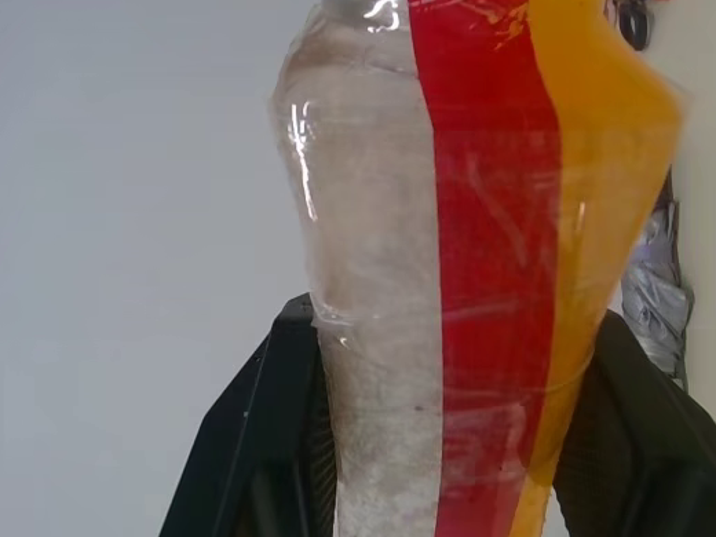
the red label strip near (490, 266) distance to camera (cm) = 6
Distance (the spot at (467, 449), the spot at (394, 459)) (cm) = 1
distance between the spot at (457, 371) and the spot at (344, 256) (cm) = 2
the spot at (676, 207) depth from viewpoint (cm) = 44
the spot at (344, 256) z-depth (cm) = 6
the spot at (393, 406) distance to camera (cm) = 7
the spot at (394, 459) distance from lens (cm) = 7
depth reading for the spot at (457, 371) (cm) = 6
